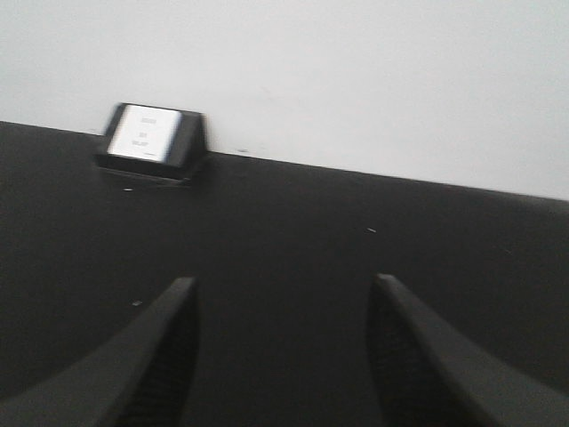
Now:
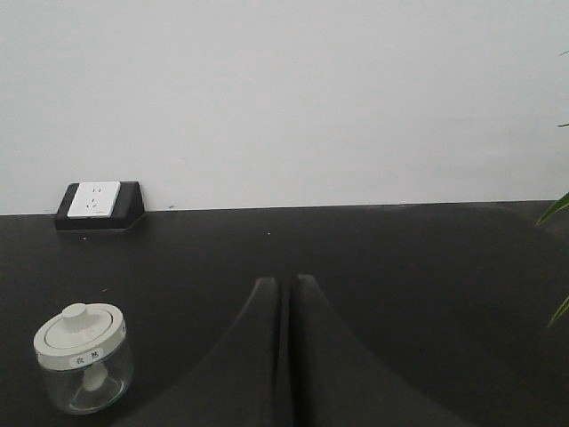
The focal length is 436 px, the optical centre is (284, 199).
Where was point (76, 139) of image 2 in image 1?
[122, 43]
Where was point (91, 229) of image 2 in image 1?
[138, 172]
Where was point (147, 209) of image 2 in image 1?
[210, 149]
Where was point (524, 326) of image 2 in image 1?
out of view
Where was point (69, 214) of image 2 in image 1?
[111, 151]
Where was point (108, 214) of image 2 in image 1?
[161, 160]
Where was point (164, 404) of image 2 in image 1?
on the gripper
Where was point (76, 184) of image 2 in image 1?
[125, 106]
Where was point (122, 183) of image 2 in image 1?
[182, 115]
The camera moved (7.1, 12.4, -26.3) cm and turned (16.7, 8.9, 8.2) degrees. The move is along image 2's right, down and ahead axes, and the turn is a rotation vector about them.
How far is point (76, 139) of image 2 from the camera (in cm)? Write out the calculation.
Match in image 1: (122, 43)
Lens distortion: small
With the camera's turn undone = (122, 43) rotated by (-16.7, -8.9, -8.2) degrees = (38, 199)
Disparity in y = 199 − 139 = 60 px
Pixels from centre = 199 − 199 = 0 px
Depth = (focal length × move down − pixels from centre × move ahead) / disparity = (436 × 12.4 − 0 × (-26.3)) / 60 = (5406.4 − 0) / 60 = 5406.4 / 60 = 90.1 cm
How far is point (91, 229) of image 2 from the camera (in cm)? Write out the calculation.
Match in image 1: (138, 172)
Lens distortion: small
With the camera's turn undone = (138, 172) rotated by (-16.7, -8.9, -8.2) degrees = (58, 332)
Disparity in y = 332 − 229 = 103 px
Pixels from centre = 332 − 199 = 133 px
Depth = (focal length × move down − pixels from centre × move ahead) / disparity = (436 × 12.4 − 133 × (-26.3)) / 103 = (5406.4 − (-3497.9)) / 103 = 8904.3 / 103 = 86.4 cm
